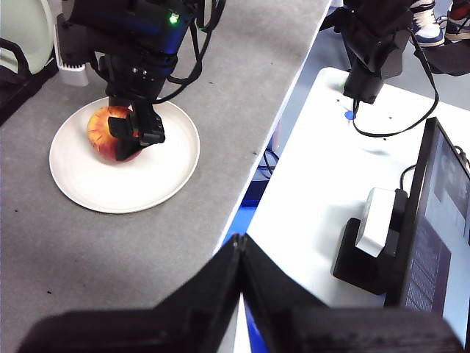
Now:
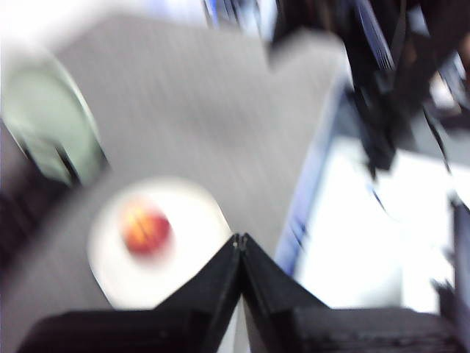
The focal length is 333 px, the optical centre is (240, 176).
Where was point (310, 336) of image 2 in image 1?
on the gripper
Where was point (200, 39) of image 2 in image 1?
out of view
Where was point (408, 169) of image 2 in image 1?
[391, 102]
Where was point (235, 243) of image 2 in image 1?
on the gripper
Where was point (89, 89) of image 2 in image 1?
out of view
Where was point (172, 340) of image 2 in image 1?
on the gripper
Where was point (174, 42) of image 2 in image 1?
out of view
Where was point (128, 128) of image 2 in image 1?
hidden
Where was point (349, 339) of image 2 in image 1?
on the gripper
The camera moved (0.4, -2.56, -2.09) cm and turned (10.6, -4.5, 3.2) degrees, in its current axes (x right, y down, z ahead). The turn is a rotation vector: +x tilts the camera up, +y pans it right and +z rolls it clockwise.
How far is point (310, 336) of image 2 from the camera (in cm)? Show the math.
Same point in image 1: it moves with the camera, so can't triangulate
Depth ≈ 5.2 cm
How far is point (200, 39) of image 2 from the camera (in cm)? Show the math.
Same point in image 1: out of view, so can't triangulate
Depth ≈ 91.0 cm
